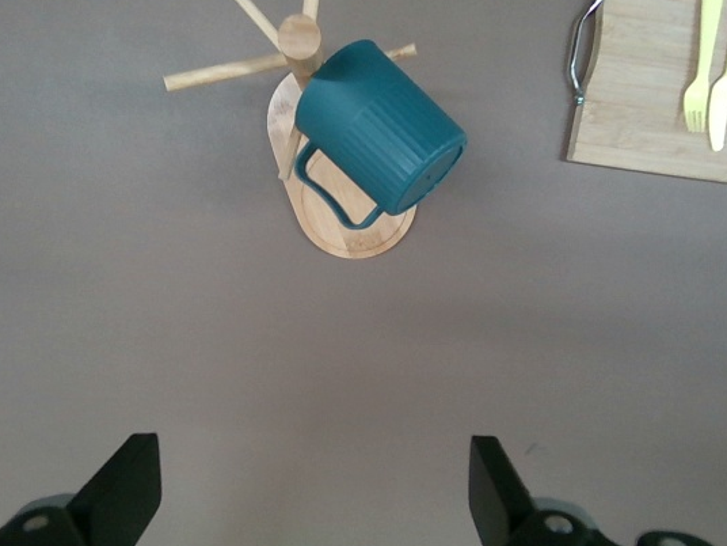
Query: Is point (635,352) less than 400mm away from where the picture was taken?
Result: No
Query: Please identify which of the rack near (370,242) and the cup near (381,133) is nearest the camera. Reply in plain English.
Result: Depth-wise, of the rack near (370,242) and the cup near (381,133), the nearer is the cup.
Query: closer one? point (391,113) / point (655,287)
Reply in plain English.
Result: In the comparison between point (391,113) and point (655,287), the closer to the camera is point (391,113).
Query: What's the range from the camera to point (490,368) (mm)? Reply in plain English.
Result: The estimated depth of point (490,368) from the camera is 650mm.
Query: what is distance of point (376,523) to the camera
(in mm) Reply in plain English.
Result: The depth at point (376,523) is 685mm.
